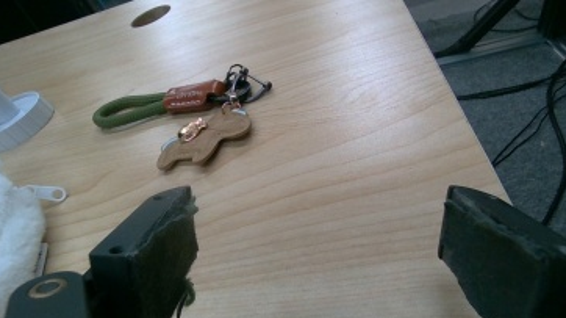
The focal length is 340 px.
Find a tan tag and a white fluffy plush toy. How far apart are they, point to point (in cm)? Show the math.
Tan tag: at (227, 126), depth ≈ 19.4 cm
White fluffy plush toy: at (2, 218), depth ≈ 16.3 cm
Gap across the image ≈ 11.5 cm
Depth gap = 19.4 - 16.3 = 3.1 cm
Straight-line distance = √(gap across the image² + depth gap²) = √(11.5² + 3.1²) = 11.9 cm
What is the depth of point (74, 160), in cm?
22.7
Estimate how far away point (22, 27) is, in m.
1.23
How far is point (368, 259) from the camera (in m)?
0.13
